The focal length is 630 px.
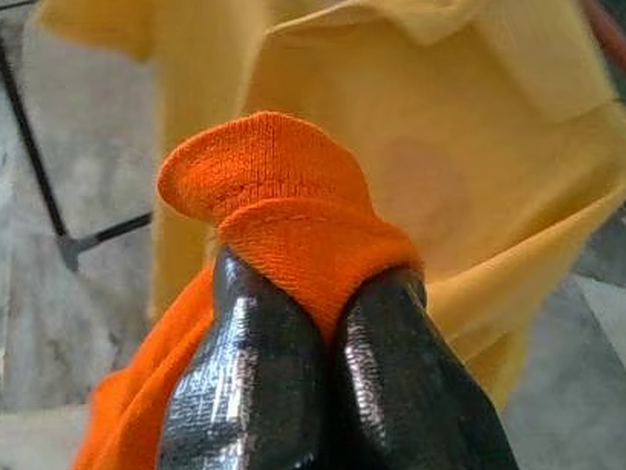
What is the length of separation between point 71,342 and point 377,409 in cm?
88.4

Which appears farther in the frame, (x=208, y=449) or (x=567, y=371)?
(x=567, y=371)

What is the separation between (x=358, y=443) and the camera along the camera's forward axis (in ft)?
0.202

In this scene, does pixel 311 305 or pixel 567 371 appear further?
pixel 567 371

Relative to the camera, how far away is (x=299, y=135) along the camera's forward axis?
0.281 feet

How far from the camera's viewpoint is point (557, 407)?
96.0cm

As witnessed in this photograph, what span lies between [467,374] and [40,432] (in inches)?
33.24

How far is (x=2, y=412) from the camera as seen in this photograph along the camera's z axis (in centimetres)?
79.3

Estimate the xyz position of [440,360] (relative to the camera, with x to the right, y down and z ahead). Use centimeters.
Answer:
(1.3, 1.3, 6.6)

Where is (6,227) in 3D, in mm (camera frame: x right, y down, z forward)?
(-479, -12, 944)

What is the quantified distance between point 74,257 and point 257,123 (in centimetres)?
89.9

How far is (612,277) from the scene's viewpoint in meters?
1.136

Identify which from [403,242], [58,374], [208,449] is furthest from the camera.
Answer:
[58,374]

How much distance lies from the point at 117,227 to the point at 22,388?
27.3 centimetres

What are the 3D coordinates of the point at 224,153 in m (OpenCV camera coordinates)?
(-0.012, -0.011, 0.084)

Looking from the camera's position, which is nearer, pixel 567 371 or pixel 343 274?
pixel 343 274

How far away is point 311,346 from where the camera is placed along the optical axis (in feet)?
0.219

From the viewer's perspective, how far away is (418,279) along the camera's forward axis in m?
0.079

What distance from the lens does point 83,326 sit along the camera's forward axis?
877 mm

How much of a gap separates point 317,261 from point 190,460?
26 millimetres

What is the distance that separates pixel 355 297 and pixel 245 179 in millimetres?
22

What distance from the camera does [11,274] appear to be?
90.2cm

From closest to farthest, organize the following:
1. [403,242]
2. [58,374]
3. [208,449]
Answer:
[208,449] < [403,242] < [58,374]
